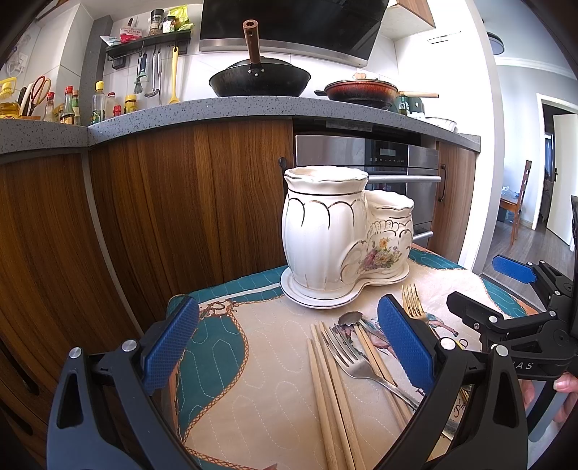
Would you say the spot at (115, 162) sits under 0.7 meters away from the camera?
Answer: yes
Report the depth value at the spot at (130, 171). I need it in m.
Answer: About 0.362 meters.
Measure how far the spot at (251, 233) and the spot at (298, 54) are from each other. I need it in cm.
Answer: 99.4 centimeters or so.
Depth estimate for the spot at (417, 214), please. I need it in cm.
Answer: I'd say 70.6 centimeters.
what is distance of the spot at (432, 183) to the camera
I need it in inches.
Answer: I'd say 26.8 inches.
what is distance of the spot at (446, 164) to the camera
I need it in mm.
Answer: Roughly 693 millimeters.
